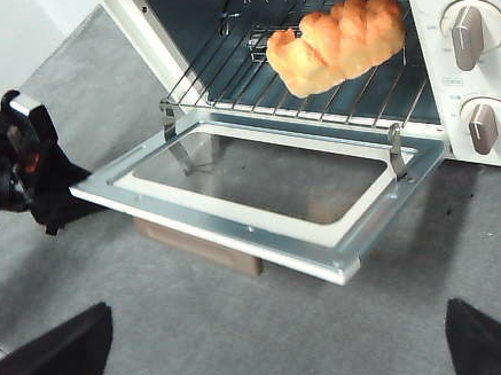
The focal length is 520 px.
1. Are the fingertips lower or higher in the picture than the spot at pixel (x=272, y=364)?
higher
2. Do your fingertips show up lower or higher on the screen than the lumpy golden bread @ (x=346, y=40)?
lower
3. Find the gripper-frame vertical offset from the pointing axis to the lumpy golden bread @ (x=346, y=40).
up by 3.9 cm
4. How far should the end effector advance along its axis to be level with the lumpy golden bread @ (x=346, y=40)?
29.0 cm
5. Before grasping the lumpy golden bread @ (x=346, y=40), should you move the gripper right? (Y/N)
Y
